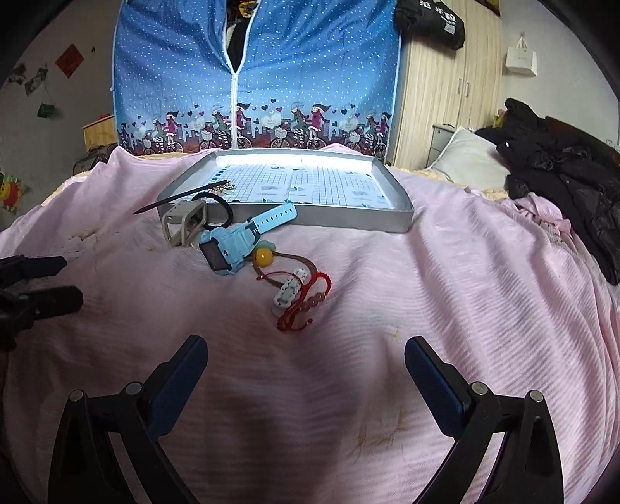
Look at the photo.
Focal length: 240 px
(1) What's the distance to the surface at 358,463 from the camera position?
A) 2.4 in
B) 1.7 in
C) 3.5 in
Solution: C) 3.5 in
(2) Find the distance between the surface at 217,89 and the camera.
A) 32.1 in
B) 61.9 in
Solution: A) 32.1 in
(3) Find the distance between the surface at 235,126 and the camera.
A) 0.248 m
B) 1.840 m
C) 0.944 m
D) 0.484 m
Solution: C) 0.944 m
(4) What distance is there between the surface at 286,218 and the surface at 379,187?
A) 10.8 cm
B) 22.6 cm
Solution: B) 22.6 cm
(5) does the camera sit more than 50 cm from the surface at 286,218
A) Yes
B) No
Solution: B) No
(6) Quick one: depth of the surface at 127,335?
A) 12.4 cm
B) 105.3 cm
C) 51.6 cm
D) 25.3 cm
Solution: A) 12.4 cm
